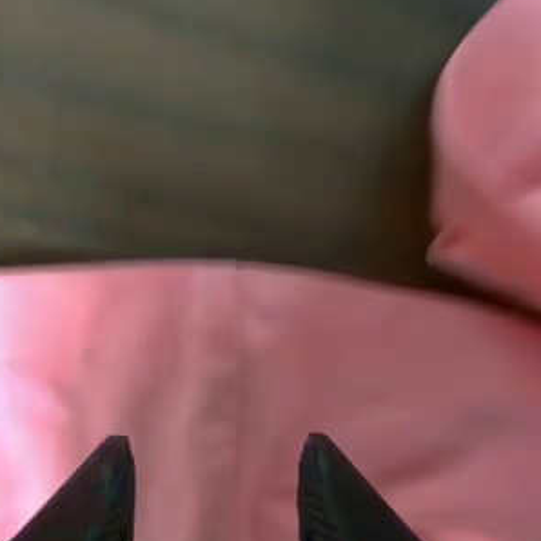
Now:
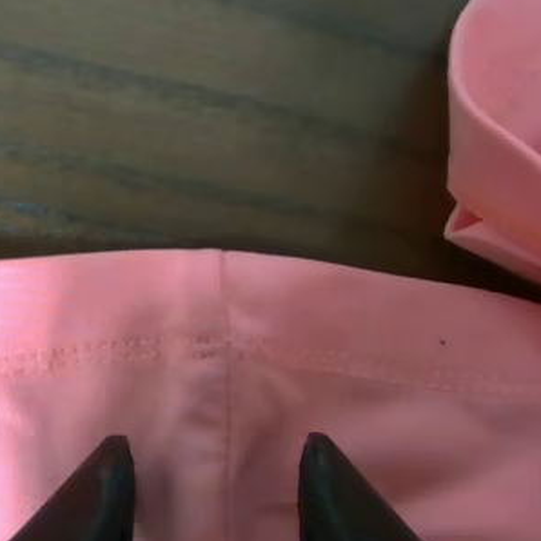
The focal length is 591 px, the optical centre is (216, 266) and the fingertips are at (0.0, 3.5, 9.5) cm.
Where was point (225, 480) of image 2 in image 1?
[235, 468]
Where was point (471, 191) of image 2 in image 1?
[455, 221]
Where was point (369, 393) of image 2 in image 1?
[363, 393]
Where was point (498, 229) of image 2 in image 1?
[480, 253]
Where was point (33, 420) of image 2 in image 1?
[69, 409]
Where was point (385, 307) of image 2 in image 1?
[380, 317]
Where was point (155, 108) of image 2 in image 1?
[175, 135]
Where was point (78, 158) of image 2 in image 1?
[108, 178]
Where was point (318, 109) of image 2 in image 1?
[319, 137]
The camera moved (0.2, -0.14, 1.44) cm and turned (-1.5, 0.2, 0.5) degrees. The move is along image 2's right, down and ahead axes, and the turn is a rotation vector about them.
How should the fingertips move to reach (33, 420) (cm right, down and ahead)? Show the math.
Same point in image 1: (69, 409)
Lens distortion: small
Corrected for the turn = (69, 409) rotated by (1.5, -0.2, -0.5) degrees = (69, 394)
Parallax in x = 69 − 33 = 36 px
Pixels from centre = 69 − 216 = -147 px
Depth = (focal length × move right − pixels from centre × move ahead) / parallax = (591 × 0.2 − (-147) × 1.44) / 36 = (118.2 − (-211.68)) / 36 = 329.88 / 36 = 9.2 cm
Right of the camera = (x − centre x) × depth / focal length = (33 − 216) × 9.2 / 591 = -2.8 cm
Down from the camera = (y − centre y) × depth / focal length = (420 − 266) × 9.2 / 591 = 2.4 cm
From the fingertips = (right, down, depth) − fingertips = (-2.8, 2.4, 9.2) − (0.0, 3.5, 9.5) = (-2.8, -1.1, -0.3) cm
Between the fingers? maybe
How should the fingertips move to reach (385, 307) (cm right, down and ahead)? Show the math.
Same point in image 1: (380, 317)
Lens distortion: small
Corrected for the turn = (380, 317) rotated by (1.5, -0.2, -0.5) degrees = (378, 300)
Parallax in x = 378 − 385 = -7 px, too small to triangulate
Depth by eye ≈ 10.7 cm
Right of the camera = (x − centre x) × depth / focal length = (385 − 216) × 10.7 / 591 = 3.1 cm
Down from the camera = (y − centre y) × depth / focal length = (307 − 266) × 10.7 / 591 = 0.7 cm
From the fingertips = (right, down, depth) − fingertips = (3.1, 0.7, 10.7) − (0.0, 3.5, 9.5) = (3.1, -2.8, 1.2) cm
Between the fingers? no
